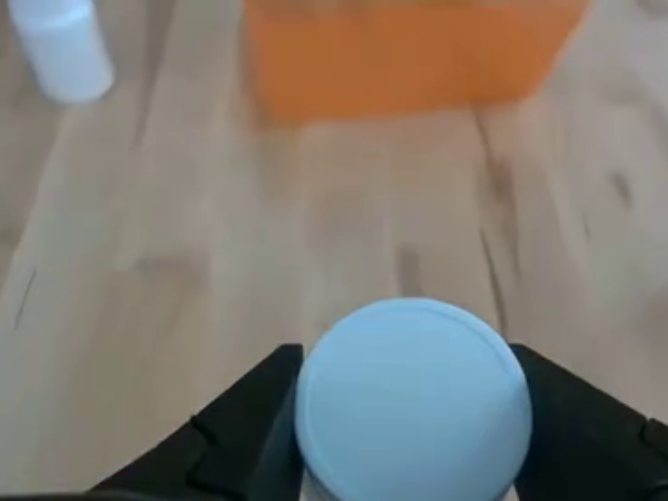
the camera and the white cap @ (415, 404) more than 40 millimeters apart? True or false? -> True
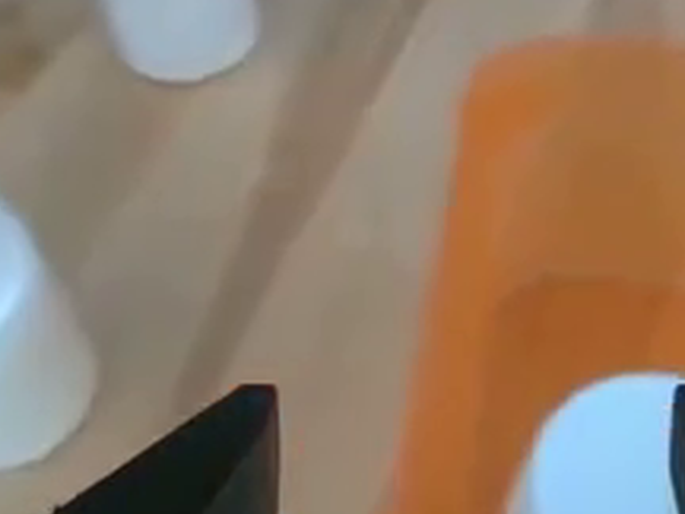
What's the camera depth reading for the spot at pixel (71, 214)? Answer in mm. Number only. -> 263
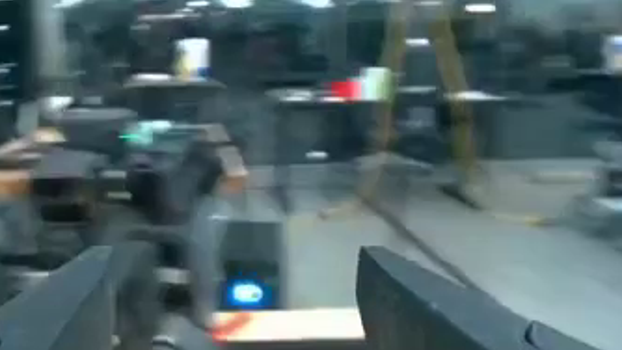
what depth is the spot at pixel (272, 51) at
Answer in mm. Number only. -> 4554
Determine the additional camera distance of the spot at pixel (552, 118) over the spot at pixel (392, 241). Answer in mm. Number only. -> 1330
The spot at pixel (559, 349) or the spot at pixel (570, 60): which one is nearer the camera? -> spot at pixel (559, 349)
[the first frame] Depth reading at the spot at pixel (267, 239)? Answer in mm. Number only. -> 290
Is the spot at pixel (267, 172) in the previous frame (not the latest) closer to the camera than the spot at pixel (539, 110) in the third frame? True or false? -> True
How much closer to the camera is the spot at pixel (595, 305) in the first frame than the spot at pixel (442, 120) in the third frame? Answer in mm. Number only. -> 4386
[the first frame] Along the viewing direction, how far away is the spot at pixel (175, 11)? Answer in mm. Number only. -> 399
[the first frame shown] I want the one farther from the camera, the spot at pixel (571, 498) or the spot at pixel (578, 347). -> spot at pixel (578, 347)
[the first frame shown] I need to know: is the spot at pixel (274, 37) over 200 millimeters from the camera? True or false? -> True
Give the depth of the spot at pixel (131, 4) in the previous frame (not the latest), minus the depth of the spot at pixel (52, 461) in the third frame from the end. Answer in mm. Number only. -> 40
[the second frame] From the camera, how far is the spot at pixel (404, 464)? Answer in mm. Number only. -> 218
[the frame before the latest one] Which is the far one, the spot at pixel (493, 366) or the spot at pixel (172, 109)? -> spot at pixel (172, 109)
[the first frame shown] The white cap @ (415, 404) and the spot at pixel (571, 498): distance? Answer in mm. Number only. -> 24
